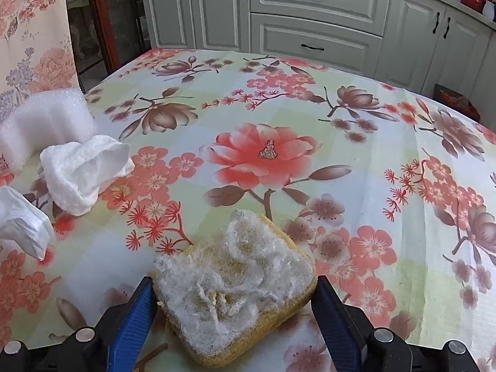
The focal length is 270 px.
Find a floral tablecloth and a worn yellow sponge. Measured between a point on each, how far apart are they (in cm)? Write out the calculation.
Floral tablecloth: pixel (408, 188), depth ~ 16.6 cm
Worn yellow sponge: pixel (233, 289), depth ~ 10.1 cm
Offset across the image ~ 13.5 cm
Depth offset = 16.6 - 10.1 = 6.5 cm
Straight-line distance = sqrt(offset across the image**2 + depth offset**2) = sqrt(13.5**2 + 6.5**2) = 15.0 cm
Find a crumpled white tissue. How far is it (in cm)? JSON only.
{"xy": [80, 175], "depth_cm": 14.0}
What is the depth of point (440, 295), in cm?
11.8
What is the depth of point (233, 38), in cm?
136.8
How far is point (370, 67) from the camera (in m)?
1.17
